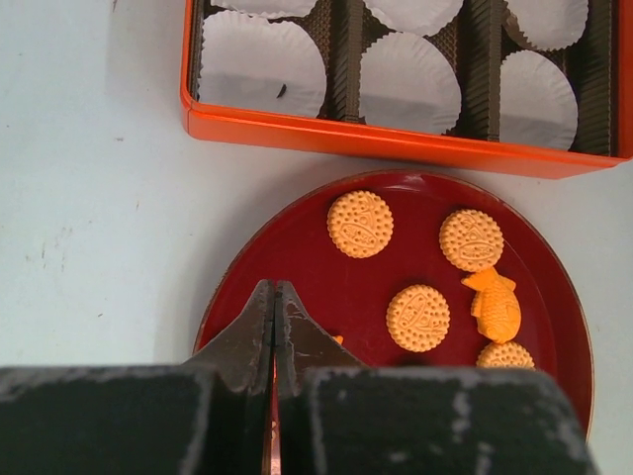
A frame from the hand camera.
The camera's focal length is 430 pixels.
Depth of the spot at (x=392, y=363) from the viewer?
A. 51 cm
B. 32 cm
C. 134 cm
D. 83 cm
B
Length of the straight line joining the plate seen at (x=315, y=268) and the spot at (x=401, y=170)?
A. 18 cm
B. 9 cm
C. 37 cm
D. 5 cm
B
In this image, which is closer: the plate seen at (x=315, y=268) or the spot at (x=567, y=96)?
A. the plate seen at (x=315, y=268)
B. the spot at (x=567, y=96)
A
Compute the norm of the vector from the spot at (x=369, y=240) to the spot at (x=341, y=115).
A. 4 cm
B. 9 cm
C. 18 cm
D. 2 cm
B
